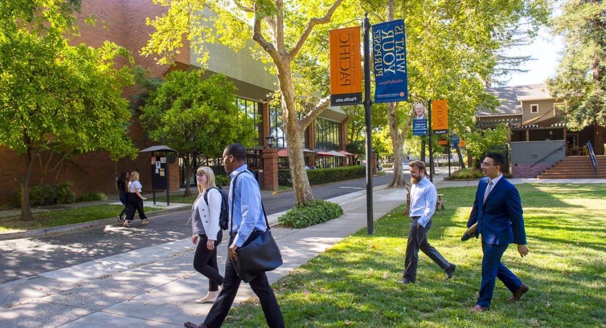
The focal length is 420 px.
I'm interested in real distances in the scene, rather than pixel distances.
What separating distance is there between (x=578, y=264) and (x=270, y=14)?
777 cm

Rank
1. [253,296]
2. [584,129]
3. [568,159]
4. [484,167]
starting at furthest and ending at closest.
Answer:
[584,129] > [568,159] > [253,296] > [484,167]

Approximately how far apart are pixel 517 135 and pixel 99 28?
121 ft

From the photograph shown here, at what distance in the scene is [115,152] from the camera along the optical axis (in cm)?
1367

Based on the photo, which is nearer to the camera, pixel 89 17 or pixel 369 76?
pixel 369 76

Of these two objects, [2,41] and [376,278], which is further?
[2,41]

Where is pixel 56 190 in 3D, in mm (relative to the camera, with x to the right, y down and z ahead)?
(-10723, 1166, 18391)

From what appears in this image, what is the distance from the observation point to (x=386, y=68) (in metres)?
9.67

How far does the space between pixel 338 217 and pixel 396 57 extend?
16.9ft

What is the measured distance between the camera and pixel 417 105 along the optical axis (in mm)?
17797

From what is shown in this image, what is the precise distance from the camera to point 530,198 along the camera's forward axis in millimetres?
15742

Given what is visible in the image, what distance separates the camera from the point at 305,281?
18.7ft

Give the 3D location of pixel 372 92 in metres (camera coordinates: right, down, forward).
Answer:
(3.76, -3.85, 22.69)

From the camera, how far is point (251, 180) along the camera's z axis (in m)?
3.79

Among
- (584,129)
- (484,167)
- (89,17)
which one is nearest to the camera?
(484,167)

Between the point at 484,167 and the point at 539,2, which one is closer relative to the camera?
the point at 484,167

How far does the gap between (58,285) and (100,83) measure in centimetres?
748

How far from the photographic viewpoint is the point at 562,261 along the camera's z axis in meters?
6.29

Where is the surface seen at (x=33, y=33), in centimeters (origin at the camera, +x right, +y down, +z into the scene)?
(-788, -383, 1233)

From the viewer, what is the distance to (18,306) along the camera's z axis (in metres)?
5.14

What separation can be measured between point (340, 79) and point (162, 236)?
5843mm

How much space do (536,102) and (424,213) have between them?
48.4 m

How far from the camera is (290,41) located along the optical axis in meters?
19.7
